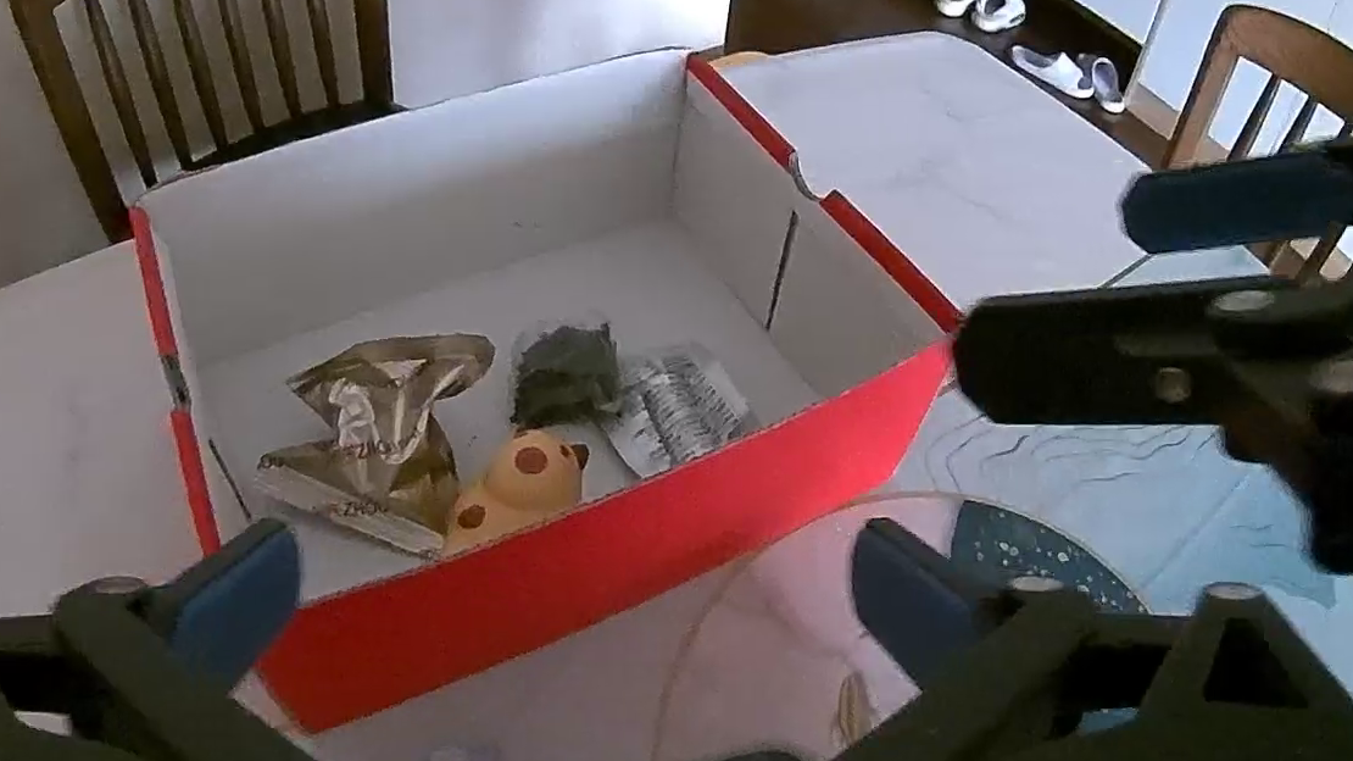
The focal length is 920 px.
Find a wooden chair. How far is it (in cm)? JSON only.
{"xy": [221, 12], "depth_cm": 99.7}
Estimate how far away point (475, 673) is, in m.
0.336
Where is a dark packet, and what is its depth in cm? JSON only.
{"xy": [567, 367], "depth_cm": 40.1}
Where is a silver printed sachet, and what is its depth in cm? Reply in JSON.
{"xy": [678, 405], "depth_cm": 40.9}
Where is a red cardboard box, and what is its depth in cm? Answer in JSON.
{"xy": [588, 598], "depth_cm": 32.2}
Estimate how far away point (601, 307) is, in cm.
47.0
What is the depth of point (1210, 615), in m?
0.075
